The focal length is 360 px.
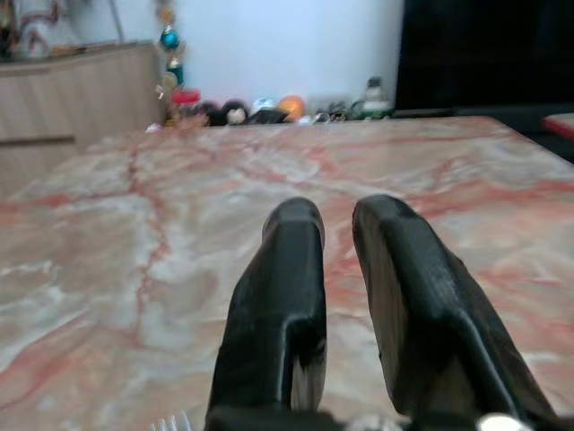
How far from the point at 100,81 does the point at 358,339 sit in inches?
39.06

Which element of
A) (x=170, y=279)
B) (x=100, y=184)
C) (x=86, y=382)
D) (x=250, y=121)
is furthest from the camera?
(x=250, y=121)

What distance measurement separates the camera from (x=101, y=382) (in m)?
0.26

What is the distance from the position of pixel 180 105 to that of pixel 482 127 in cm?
91.1

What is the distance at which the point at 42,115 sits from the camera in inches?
33.80

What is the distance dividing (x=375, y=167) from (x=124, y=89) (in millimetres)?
861

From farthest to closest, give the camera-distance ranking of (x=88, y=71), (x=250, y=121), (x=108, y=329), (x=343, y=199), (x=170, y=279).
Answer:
(x=250, y=121) → (x=88, y=71) → (x=343, y=199) → (x=170, y=279) → (x=108, y=329)

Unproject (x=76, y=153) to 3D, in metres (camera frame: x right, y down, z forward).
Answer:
(-0.525, -0.152, 0.897)

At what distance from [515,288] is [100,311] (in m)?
0.38

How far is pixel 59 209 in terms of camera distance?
51.8cm

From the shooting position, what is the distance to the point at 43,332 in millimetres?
308

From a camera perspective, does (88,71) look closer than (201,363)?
No

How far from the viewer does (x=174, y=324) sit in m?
0.31

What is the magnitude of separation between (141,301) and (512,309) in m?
0.33

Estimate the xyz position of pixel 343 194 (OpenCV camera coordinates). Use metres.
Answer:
(0.081, -0.027, 0.501)

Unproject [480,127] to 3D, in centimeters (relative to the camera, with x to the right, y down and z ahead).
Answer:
(42.8, -18.8, 77.8)

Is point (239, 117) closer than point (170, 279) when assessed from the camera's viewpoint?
No

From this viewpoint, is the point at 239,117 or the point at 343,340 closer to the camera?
the point at 343,340

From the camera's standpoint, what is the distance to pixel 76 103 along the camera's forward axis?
34.51 inches

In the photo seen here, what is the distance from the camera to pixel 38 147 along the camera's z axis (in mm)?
899

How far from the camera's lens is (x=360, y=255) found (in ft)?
0.33

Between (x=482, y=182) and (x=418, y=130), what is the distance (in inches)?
12.08

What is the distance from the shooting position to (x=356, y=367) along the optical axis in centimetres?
25.8
